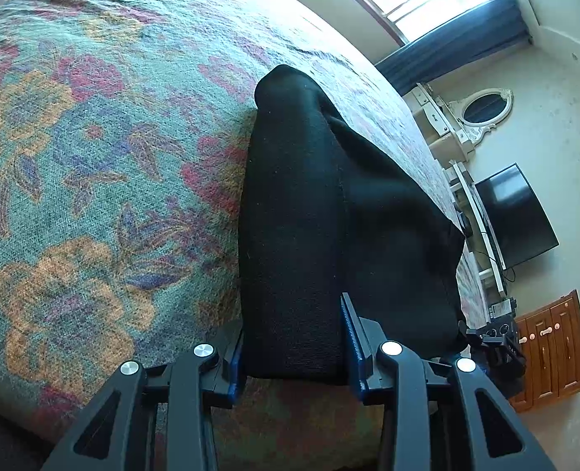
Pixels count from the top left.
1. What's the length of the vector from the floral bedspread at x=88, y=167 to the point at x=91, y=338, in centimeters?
approximately 8.6 cm
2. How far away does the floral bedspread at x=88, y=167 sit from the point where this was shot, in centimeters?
approximately 10.1 cm
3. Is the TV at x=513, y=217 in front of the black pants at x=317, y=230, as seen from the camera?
no
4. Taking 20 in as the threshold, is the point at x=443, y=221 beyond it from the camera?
no
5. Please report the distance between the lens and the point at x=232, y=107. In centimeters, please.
approximately 20.2 cm
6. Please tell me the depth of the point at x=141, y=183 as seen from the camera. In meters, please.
approximately 0.122 m
